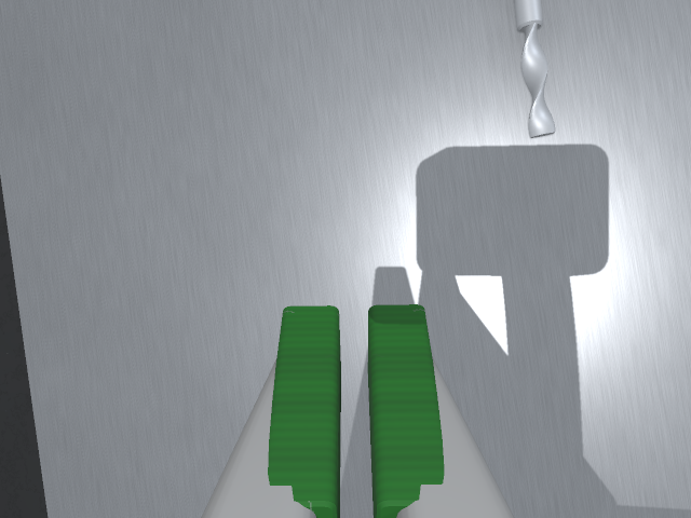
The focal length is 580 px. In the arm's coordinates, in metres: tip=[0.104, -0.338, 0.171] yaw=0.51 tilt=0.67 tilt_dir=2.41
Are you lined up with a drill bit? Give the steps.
Drill bit: at (534, 66)
Where the gripper would land if it went straight down: (432, 291)
Gap right in the image ≈ 0.038 m
Gap up in the image ≈ 0.083 m
Image right, in the arm's axes = (cos(yaw), sin(yaw)) = (cos(0.51), sin(0.51)) = (0.873, 0.488)
Image up, in the arm's axes = (-sin(yaw), cos(yaw)) = (-0.488, 0.873)
Move = gap right * image right + gap up * image up = 0.038 * (0.873, 0.488) + 0.083 * (-0.488, 0.873) = (-0.007, 0.091) m
Target = tip + move = (0.104, -0.338) + (-0.007, 0.091) = (0.097, -0.247) m
Distance to move = sqrt((-0.007)^2 + 0.091^2) = 0.091 m
Lined up (within 0.02 m)? 0.091 >= 0.02, so no
